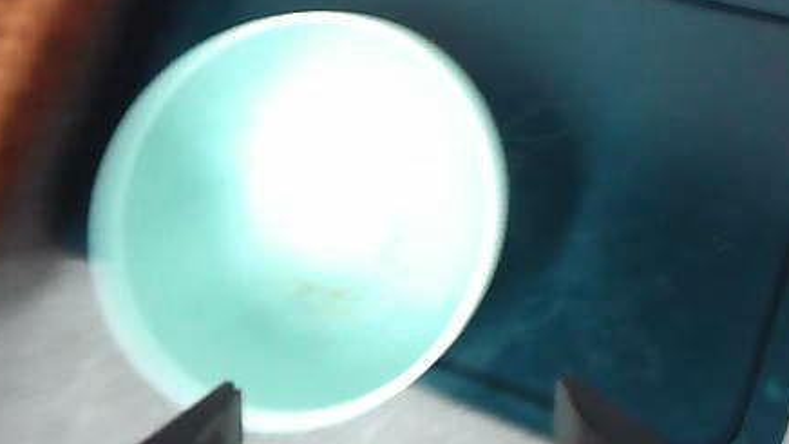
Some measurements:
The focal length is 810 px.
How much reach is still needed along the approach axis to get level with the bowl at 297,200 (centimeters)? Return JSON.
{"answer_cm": 17}
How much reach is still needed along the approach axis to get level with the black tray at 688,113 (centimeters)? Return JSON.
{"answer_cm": 16}
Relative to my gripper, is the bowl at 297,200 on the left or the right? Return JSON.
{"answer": "left"}
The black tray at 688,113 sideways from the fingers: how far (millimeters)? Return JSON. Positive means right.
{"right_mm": 96}
